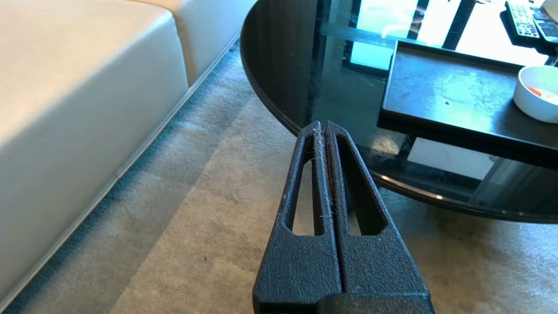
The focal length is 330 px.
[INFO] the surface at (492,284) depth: 0.81 m
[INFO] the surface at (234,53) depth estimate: 1.49 m
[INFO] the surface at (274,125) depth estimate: 1.19 m
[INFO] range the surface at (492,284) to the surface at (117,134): 0.99 m
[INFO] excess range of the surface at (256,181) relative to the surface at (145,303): 0.25 m
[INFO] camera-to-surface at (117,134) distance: 0.81 m
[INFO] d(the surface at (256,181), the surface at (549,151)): 0.73 m
